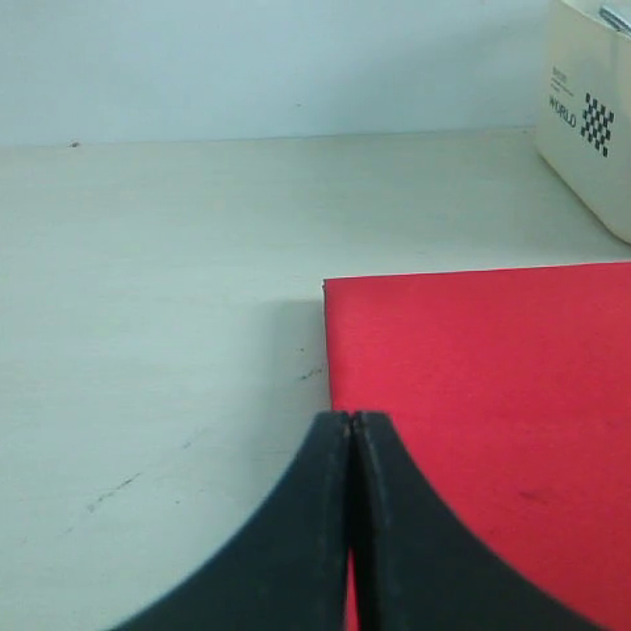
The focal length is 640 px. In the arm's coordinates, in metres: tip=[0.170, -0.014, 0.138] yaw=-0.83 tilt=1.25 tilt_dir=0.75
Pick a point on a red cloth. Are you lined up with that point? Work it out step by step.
Red cloth: pixel (583, 406)
Spot straight below the gripper: below the image
Offset right in the image: about 0.118 m
Offset up in the image: about 0.152 m
Image right, in the arm's axes = (cos(yaw), sin(yaw)) = (cos(-0.83), sin(-0.83)) = (0.675, -0.738)
Image up, in the arm's axes = (-sin(yaw), cos(yaw)) = (0.738, 0.675)
Move = offset right * image right + offset up * image up = 0.118 * (0.675, -0.738) + 0.152 * (0.738, 0.675) = (0.192, 0.016) m
New position = tip + move = (0.170, -0.014) + (0.192, 0.016) = (0.362, 0.002) m
Distance to move = sqrt(0.192^2 + 0.016^2) = 0.193 m
Lined up (within 0.02 m)? 0.193 >= 0.02, so no
